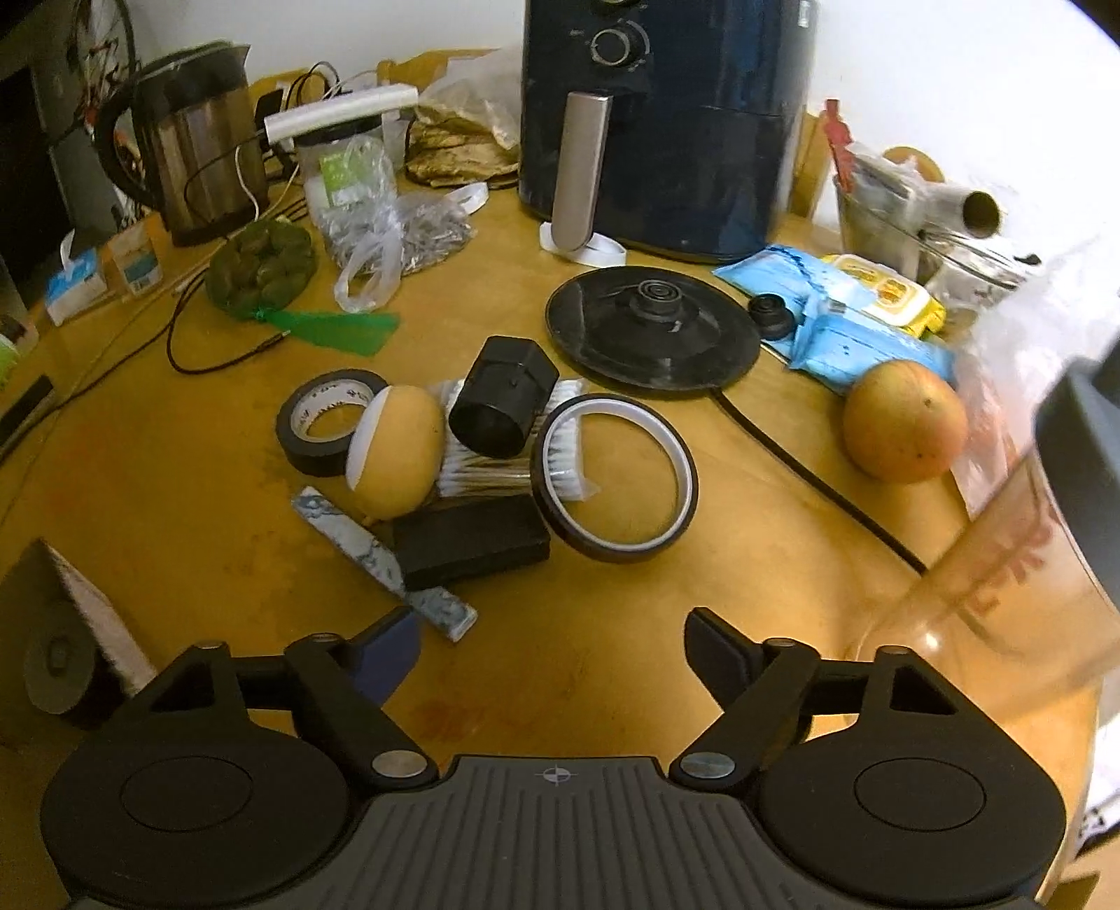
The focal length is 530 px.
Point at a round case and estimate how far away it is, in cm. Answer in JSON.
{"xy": [400, 452], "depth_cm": 22.5}
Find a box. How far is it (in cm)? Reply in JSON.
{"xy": [471, 541], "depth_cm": 23.1}
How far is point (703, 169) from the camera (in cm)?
35.4
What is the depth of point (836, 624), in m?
0.226
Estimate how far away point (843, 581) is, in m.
0.241
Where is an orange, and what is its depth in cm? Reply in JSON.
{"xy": [904, 421], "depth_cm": 23.7}
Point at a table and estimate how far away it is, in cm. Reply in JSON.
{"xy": [176, 505], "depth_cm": 26.0}
